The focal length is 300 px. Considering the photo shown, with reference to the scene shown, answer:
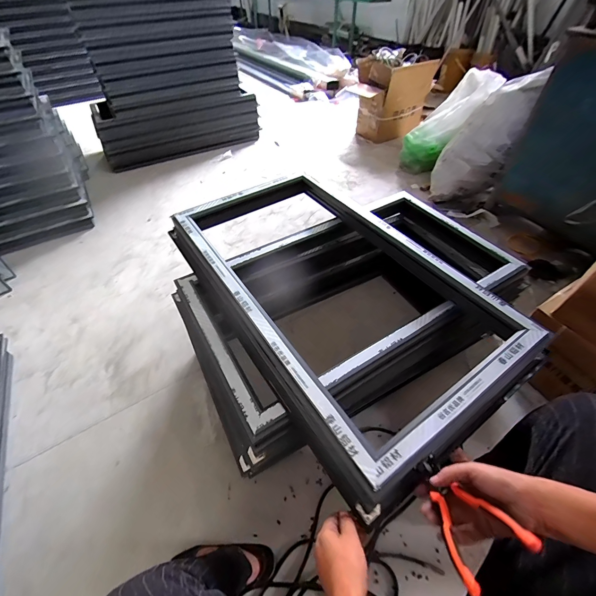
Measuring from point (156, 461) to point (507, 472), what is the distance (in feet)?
2.997

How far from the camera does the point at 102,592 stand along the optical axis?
706mm

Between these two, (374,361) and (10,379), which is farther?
(10,379)

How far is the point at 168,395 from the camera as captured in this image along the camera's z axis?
40.82 inches

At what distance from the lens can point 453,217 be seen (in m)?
1.731

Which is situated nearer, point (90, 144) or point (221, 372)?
point (221, 372)

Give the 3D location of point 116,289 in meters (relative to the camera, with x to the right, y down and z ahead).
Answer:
(-0.806, -0.037, 1.348)

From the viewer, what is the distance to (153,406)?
102.1 cm

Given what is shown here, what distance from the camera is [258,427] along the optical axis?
579 mm

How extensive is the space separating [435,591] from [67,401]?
1.186 m

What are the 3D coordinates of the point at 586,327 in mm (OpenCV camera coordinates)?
(792, 80, 834)

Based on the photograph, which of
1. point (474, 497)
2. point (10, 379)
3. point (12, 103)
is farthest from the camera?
point (12, 103)

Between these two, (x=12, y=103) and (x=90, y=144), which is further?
(x=90, y=144)

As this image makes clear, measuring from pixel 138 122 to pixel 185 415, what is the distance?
2.014 m

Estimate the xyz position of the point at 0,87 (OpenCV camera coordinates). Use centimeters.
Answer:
(-117.3, -82.9, 119.7)

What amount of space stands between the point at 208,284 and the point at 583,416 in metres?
0.785

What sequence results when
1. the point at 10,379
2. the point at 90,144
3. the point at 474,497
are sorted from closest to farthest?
the point at 474,497 < the point at 10,379 < the point at 90,144

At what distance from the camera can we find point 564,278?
1284 mm

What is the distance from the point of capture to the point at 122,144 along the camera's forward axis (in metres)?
2.044

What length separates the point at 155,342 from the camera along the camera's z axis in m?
1.160

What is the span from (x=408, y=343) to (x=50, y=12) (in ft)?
7.862

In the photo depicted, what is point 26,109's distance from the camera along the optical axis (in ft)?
4.179

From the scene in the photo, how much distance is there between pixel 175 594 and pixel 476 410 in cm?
51.8
